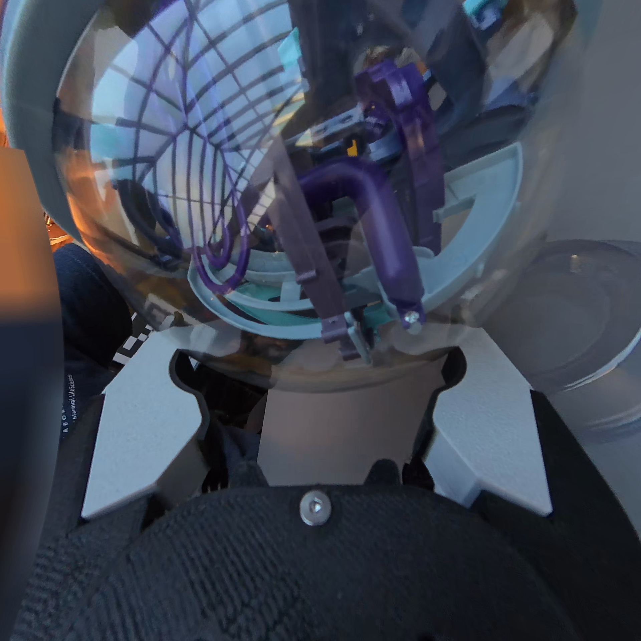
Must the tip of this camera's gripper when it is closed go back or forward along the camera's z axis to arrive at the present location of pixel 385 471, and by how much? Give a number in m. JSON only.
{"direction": "back", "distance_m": 0.094}

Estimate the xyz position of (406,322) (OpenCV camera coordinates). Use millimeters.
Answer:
(23, 1, 72)

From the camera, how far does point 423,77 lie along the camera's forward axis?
0.062 m

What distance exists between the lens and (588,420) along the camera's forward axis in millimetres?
107

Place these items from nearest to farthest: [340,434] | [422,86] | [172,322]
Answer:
[422,86]
[172,322]
[340,434]

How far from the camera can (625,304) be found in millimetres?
117

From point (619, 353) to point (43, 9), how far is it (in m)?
0.204

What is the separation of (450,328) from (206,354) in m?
0.080

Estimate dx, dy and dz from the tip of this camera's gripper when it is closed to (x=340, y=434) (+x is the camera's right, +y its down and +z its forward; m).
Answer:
(0.018, 0.108, 0.070)

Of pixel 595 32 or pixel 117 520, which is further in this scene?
pixel 595 32

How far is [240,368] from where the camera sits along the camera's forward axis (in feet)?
0.306

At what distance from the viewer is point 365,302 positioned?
0.073 m

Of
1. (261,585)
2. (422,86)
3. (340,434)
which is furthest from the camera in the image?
(340,434)

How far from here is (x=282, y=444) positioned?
0.952 ft

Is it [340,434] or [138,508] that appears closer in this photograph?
[138,508]

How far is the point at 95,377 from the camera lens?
0.319m

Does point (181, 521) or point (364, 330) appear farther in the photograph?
point (364, 330)

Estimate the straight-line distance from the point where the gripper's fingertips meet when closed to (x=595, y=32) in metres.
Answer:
0.343

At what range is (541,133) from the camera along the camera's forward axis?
0.068 meters

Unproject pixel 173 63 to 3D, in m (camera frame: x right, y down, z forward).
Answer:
(-0.034, -0.059, 0.062)

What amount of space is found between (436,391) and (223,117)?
0.297ft

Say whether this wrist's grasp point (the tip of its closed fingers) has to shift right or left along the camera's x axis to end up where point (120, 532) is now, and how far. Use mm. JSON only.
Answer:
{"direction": "left", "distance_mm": 36}

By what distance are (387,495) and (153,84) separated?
10.5 centimetres

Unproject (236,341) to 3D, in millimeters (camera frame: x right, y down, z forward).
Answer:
(-27, 7, 85)

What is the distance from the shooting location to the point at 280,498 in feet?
0.169
